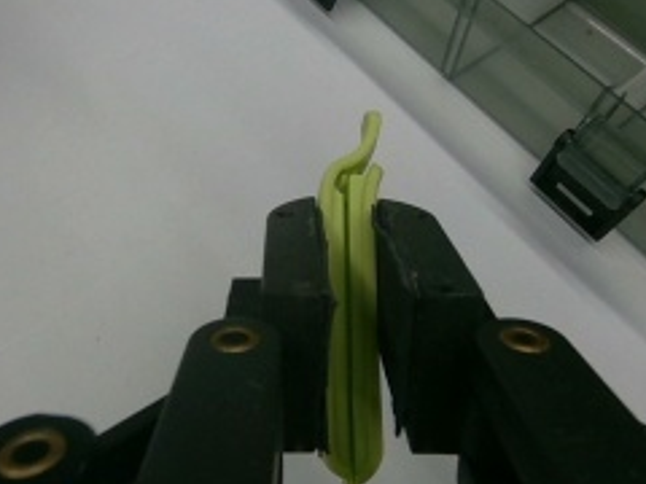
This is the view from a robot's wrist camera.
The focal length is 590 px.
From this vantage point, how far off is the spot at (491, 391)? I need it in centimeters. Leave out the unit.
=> 6.6
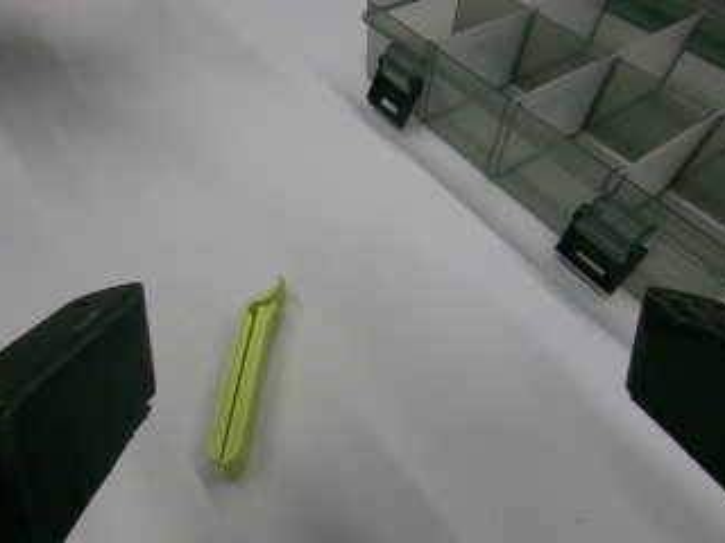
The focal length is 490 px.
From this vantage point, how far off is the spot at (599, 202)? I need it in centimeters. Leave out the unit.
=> 17.2
